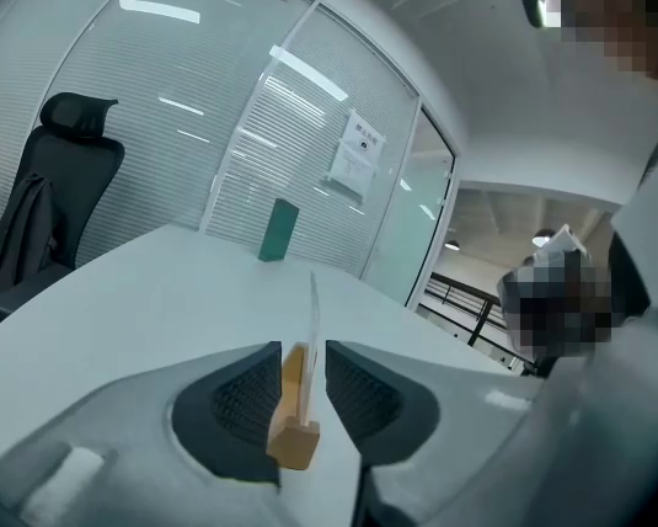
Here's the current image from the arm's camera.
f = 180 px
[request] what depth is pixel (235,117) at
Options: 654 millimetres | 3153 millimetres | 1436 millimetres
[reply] 654 millimetres
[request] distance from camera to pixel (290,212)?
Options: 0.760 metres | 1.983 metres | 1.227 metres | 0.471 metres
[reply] 0.760 metres
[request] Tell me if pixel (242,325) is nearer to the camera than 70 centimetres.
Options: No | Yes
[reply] Yes
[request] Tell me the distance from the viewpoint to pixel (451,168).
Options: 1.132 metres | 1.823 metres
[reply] 1.823 metres
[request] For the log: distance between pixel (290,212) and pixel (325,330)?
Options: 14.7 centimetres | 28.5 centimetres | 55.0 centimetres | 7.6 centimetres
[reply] 55.0 centimetres
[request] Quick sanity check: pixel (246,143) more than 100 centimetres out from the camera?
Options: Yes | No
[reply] No
